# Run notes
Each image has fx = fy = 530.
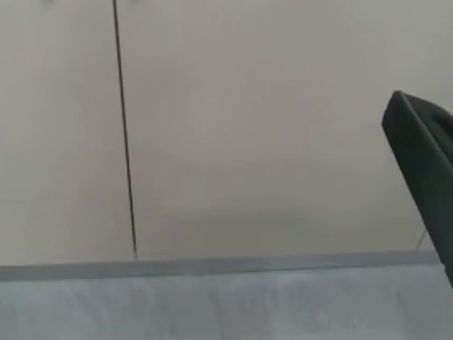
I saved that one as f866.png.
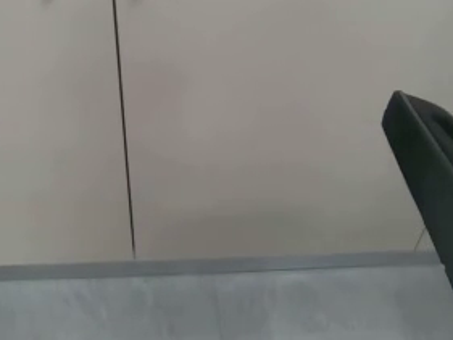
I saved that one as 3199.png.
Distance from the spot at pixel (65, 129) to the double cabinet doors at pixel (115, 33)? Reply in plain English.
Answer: About 13.1 centimeters.
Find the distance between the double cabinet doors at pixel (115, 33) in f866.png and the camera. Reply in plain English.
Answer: 48.1 centimeters.
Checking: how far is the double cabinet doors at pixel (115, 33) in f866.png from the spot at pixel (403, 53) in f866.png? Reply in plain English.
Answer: Somewhere around 29.4 centimeters.
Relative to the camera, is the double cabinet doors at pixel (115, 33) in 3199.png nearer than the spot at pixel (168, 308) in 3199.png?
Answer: yes
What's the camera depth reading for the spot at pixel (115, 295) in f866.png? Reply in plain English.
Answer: Close to 78.9 centimeters.
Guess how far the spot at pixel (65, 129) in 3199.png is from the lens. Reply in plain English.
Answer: 55.2 centimeters or so.
